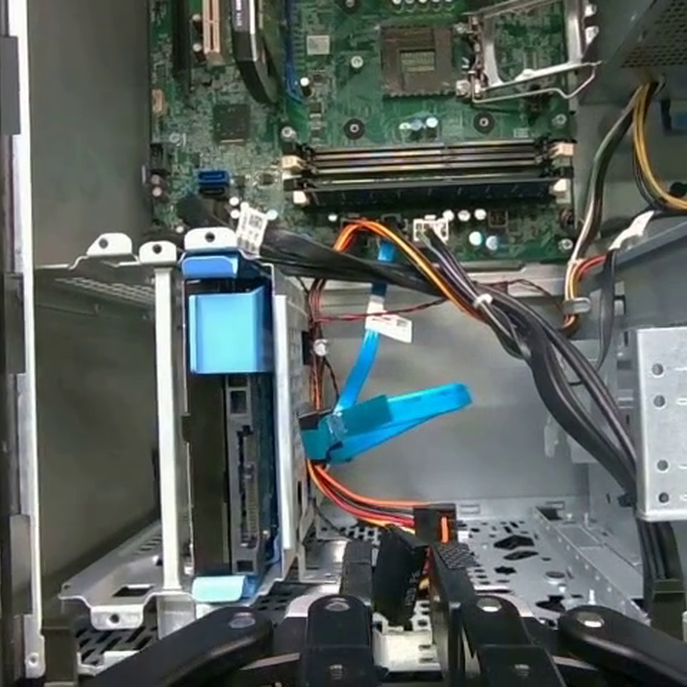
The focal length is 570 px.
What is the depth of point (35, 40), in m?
0.213
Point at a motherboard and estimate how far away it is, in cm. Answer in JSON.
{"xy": [372, 129], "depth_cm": 32.8}
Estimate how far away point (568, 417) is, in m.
0.217
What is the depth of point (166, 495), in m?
0.190
